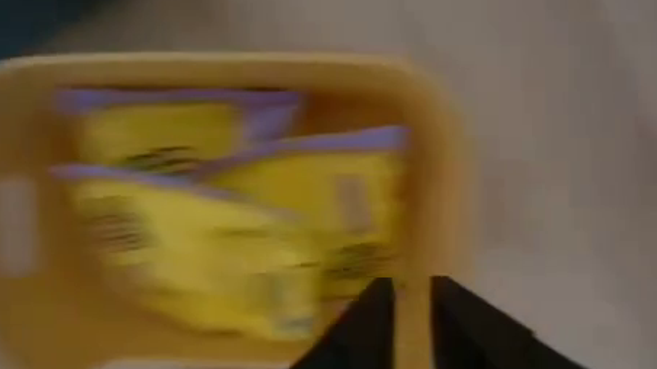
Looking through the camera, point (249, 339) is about 16.9 cm away.
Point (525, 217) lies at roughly 18.9 cm from the camera.
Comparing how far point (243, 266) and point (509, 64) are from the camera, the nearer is point (243, 266).
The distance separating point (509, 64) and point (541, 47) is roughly 1.4 cm.
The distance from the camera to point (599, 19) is 18.0 cm.
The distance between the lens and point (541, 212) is 18.8 cm.
